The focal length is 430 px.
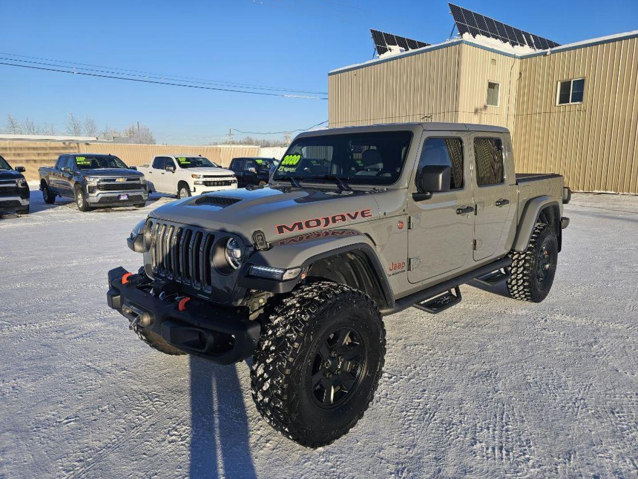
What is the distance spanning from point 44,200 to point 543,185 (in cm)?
1685

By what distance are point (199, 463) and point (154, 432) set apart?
0.46 metres

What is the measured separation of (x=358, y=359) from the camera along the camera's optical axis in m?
2.82

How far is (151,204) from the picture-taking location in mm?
15797

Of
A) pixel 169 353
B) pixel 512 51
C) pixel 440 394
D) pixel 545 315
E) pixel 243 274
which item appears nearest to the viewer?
pixel 243 274

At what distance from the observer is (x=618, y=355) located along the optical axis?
3.67 meters

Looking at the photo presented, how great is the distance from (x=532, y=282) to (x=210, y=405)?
365 cm

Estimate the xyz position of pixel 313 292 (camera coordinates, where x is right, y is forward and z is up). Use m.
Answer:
(-0.03, 2.60, -0.32)

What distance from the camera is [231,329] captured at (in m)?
2.43

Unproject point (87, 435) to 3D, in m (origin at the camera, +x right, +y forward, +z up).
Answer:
(-1.44, 2.70, -1.22)

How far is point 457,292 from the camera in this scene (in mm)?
3977

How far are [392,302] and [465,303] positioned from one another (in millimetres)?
2229

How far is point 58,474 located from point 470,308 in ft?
13.2

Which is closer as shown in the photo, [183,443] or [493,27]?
[183,443]

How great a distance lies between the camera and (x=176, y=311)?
8.71ft

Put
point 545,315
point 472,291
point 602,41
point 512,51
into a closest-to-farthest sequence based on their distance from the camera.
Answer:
point 545,315, point 472,291, point 602,41, point 512,51

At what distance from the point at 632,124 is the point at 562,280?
14.4 m

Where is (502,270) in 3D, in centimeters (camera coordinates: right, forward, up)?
(227, 539, -38)

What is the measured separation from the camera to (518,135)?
20.0m

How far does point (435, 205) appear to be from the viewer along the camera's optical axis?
11.9 feet

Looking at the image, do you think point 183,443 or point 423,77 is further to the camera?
point 423,77

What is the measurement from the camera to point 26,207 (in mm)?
12094

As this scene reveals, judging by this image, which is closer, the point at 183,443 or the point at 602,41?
the point at 183,443
